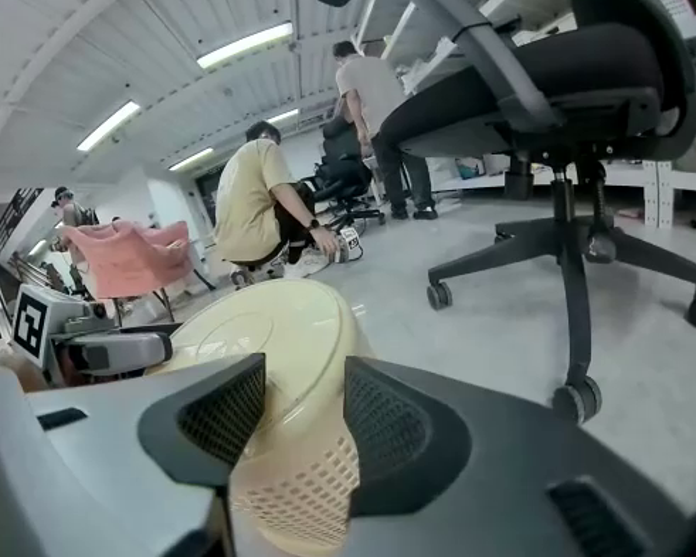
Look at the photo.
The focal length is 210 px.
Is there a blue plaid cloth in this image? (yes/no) no
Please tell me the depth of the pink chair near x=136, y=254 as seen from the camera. 2.6 feet
